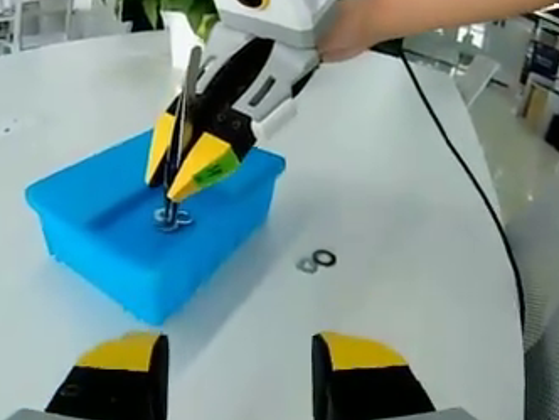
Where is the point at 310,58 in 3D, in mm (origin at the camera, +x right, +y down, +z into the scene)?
(22, -98, 217)

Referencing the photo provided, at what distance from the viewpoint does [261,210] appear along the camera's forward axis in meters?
0.286

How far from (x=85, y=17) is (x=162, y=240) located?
3273mm

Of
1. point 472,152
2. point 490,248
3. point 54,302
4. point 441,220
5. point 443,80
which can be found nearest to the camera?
point 54,302

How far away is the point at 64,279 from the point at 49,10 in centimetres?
263.2

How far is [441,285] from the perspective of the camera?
268 millimetres

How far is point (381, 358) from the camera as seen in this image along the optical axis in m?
0.095

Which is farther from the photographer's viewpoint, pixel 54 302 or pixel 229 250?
pixel 229 250

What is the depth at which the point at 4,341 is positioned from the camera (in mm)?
151

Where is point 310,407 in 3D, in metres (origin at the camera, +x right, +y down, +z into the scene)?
(0.019, 0.106, 0.170)

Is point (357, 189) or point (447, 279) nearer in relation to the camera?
point (447, 279)

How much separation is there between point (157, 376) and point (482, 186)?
19.44 inches

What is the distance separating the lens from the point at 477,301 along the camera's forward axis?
25.6 centimetres

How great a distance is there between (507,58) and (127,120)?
5.928m

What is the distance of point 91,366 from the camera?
0.078 meters

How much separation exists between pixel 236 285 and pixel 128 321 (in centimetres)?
7.6

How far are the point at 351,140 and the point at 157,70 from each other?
1.469 ft

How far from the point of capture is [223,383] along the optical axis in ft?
0.570

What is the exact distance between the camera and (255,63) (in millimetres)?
247

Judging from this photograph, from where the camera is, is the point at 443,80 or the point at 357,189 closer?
the point at 357,189

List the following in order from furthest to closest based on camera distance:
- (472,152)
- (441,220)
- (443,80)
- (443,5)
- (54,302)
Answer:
(443,80), (472,152), (441,220), (443,5), (54,302)

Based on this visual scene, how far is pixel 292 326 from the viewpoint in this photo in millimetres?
216

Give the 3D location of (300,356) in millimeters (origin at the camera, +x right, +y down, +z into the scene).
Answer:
(14, 87, 198)
